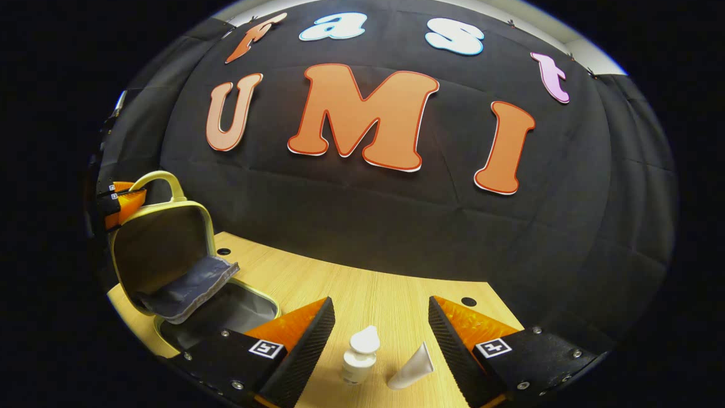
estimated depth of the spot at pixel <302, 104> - 45.4 centimetres
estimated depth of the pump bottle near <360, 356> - 16.8 centimetres
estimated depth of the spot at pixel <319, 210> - 55.0 centimetres
